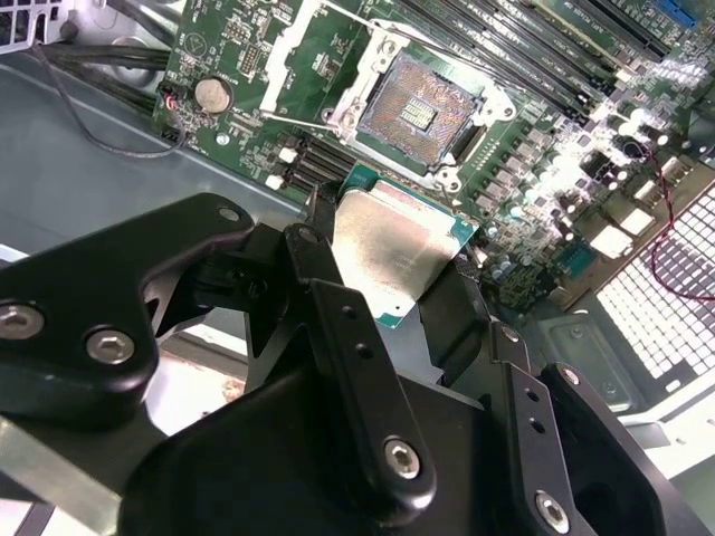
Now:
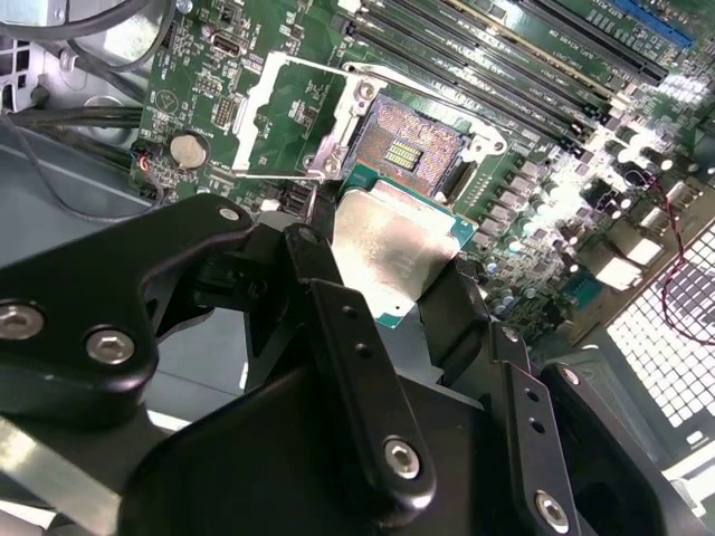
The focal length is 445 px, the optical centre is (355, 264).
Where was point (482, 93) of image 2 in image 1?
[496, 58]
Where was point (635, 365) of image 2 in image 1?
[621, 326]
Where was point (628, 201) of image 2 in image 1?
[624, 173]
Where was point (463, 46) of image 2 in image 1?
[483, 10]
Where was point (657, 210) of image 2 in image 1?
[651, 184]
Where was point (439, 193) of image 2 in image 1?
[449, 154]
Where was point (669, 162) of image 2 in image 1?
[665, 138]
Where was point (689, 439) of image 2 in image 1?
[668, 387]
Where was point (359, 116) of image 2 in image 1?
[379, 73]
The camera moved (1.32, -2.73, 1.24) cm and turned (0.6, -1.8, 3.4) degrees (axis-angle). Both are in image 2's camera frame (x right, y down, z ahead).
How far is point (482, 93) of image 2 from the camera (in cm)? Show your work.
Match in image 1: (496, 58)
Lens distortion: small
Without the rotation = (496, 58) rotated by (-0.6, 1.8, -3.4) degrees = (498, 53)
Parallax in y = 53 - 93 = -40 px
Pixels from centre = 53 - 264 = -211 px
Depth = (focal length * move down - pixels from centre * move ahead) / parallax = (445 * (-2.73) - (-211) * 1.24) / (-40) = (-1214.85 - (-261.64)) / (-40) = -953.21 / (-40) = 23.8 cm
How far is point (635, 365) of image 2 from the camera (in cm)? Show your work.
Match in image 1: (621, 326)
Lens distortion: small
Without the rotation = (621, 326) rotated by (-0.6, 1.8, -3.4) degrees = (644, 315)
Parallax in y = 315 - 365 = -50 px
Pixels from centre = 315 - 264 = 51 px
Depth = (focal length * move down - pixels from centre * move ahead) / parallax = (445 * (-2.73) - 51 * 1.24) / (-50) = (-1214.85 - 63.24) / (-50) = -1278.09 / (-50) = 25.6 cm
